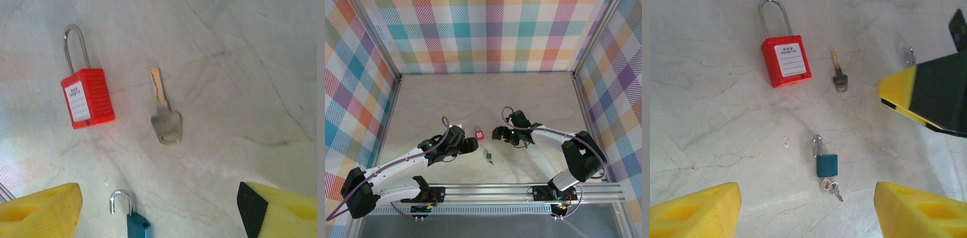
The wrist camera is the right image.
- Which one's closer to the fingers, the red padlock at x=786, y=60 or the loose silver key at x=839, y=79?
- The red padlock.
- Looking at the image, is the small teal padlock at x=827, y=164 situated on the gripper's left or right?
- Right.
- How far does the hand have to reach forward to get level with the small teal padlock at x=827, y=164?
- 4.2 inches.
